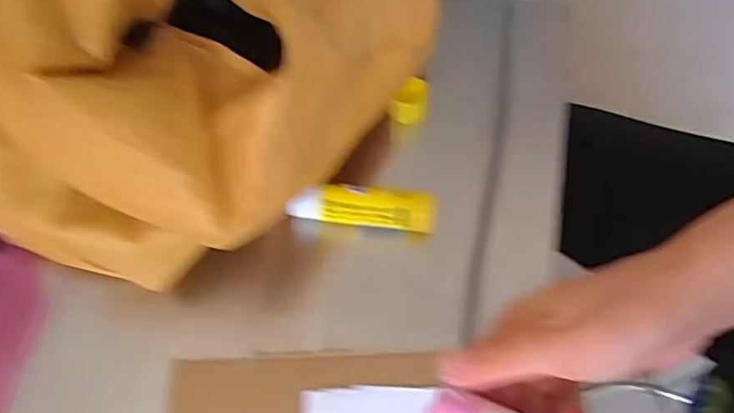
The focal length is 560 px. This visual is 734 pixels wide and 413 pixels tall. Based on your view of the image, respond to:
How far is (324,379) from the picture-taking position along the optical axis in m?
0.37

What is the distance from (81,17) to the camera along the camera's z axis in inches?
11.26

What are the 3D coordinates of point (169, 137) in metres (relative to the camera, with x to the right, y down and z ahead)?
(-0.104, -0.036, 0.293)

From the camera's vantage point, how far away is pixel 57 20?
27.8 centimetres

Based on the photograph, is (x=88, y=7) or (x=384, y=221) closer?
(x=88, y=7)

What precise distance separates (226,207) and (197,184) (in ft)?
0.07

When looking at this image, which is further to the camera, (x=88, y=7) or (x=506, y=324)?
(x=88, y=7)

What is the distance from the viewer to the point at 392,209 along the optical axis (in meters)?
0.41

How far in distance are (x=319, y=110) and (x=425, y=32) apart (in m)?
0.15

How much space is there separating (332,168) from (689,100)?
4.642 feet

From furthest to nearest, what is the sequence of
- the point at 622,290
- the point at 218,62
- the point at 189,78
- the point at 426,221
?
the point at 426,221
the point at 218,62
the point at 189,78
the point at 622,290

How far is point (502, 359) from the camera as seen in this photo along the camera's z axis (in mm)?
232

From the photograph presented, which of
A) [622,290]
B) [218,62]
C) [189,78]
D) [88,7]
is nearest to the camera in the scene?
[622,290]

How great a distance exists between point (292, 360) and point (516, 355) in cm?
19.3

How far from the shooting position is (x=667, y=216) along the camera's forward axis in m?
0.48

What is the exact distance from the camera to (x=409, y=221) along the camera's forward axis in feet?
1.36

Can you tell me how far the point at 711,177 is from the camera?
1.496ft

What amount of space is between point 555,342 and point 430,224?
0.623ft

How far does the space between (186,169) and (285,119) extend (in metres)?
0.07

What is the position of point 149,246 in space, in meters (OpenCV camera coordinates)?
(-0.131, 0.024, 0.334)

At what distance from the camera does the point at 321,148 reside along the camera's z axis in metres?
0.37

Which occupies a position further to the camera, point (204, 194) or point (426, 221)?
point (426, 221)

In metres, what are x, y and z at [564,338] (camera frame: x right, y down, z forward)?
(0.081, 0.055, 0.230)
